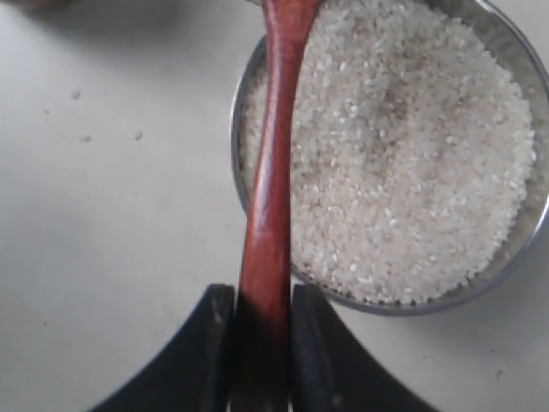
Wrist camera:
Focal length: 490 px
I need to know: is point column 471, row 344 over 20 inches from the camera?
No.
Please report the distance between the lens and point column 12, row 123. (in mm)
251
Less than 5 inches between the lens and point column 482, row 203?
No.
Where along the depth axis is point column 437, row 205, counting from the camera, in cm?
21.6
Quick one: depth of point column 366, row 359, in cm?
8.5
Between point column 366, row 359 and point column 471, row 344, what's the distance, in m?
0.216
